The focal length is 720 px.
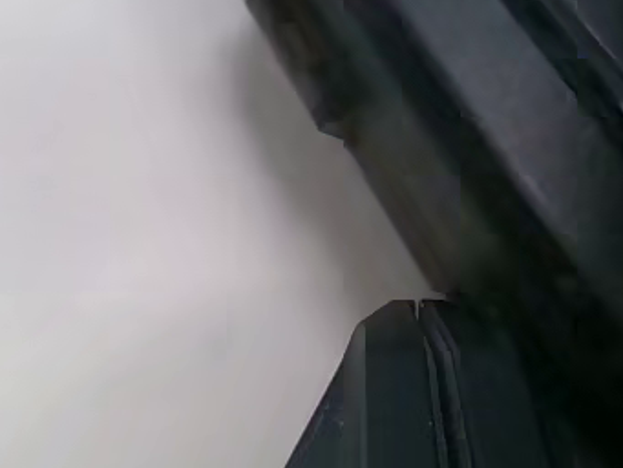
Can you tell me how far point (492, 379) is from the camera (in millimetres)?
69

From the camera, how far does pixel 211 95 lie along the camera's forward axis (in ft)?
0.37

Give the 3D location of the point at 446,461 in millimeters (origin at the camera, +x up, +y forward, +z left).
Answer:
(-20, 61, -12)

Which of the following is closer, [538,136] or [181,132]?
[538,136]

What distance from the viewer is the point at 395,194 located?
0.336 ft

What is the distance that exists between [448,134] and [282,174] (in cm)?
3.6

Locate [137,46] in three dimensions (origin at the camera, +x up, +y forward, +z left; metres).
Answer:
(0.030, 0.117, 0.027)

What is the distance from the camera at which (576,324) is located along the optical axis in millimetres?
68

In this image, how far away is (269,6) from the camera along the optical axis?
11.1cm

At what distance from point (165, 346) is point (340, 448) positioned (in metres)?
0.04

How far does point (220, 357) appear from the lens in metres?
0.10

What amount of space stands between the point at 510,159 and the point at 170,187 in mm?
53

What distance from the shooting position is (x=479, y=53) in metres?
0.08

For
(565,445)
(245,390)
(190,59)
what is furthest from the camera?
(190,59)

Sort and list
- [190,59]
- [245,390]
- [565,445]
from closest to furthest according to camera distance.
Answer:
[565,445]
[245,390]
[190,59]

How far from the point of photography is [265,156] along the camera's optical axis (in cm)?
10.8

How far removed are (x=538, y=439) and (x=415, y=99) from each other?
38mm

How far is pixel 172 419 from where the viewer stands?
92 millimetres

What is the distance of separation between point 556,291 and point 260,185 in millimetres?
50

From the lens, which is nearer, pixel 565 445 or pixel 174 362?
pixel 565 445

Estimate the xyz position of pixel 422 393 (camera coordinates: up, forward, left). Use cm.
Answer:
(-1.5, 6.6, -1.0)
